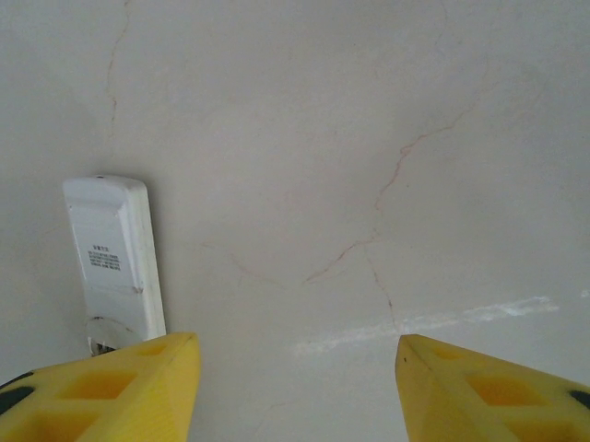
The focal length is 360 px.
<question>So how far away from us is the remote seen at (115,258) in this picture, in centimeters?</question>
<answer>About 21.2 centimeters from the camera.</answer>
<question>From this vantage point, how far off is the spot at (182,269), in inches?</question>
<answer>8.6 inches.</answer>
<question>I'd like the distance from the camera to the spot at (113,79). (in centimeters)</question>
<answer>Depth: 20.3 centimeters.</answer>
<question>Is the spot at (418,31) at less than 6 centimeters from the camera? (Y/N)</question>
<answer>N</answer>
